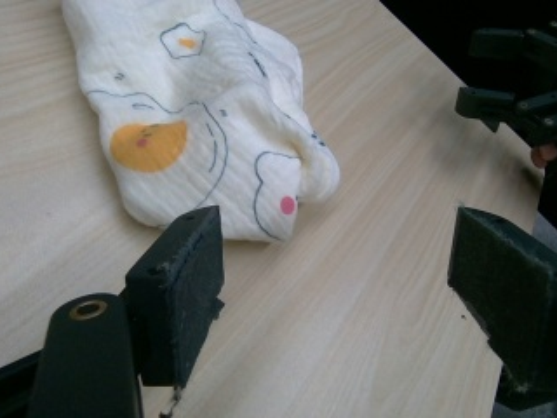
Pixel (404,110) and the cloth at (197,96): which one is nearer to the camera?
The cloth at (197,96).

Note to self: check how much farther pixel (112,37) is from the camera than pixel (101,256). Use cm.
2.6 centimeters.

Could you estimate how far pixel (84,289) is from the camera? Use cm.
15.9 centimeters.

